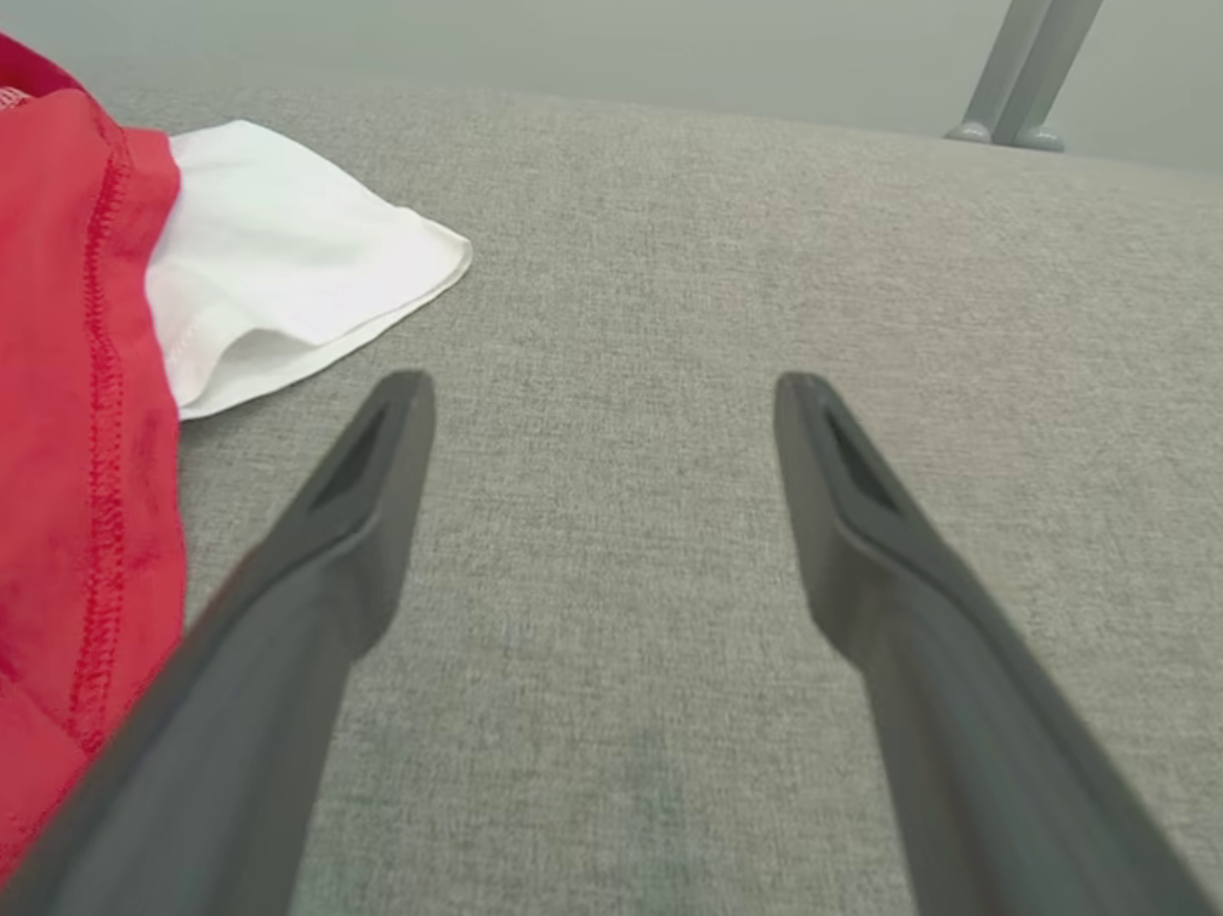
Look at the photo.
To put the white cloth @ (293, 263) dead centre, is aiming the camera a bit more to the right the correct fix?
no

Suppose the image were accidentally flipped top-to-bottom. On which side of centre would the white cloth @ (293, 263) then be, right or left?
left

